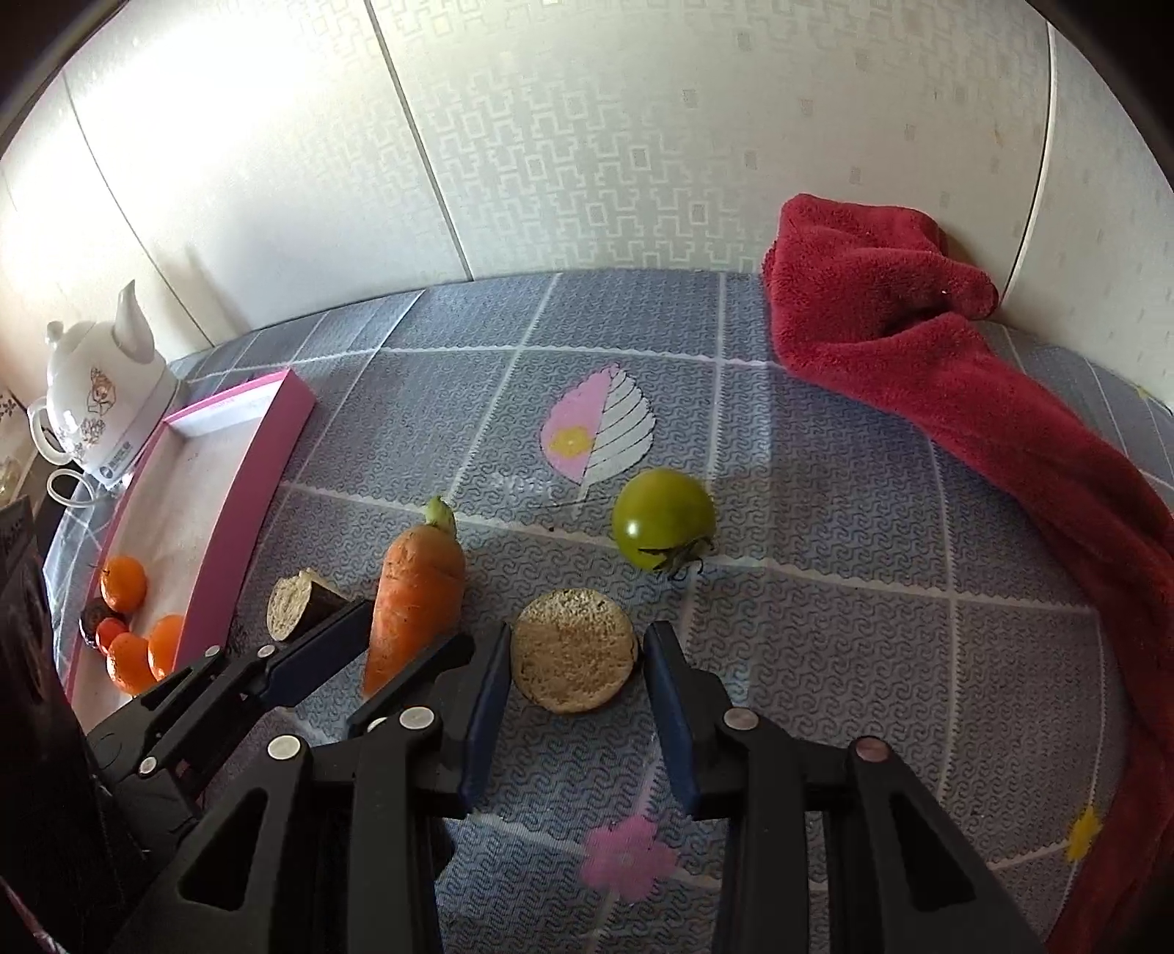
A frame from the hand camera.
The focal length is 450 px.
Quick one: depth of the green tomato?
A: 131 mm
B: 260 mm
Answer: A
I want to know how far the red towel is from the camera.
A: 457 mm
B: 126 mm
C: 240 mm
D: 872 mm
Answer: B
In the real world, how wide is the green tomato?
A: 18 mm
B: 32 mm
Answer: B
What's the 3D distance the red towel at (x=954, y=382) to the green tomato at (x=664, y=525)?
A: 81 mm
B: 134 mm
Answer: B
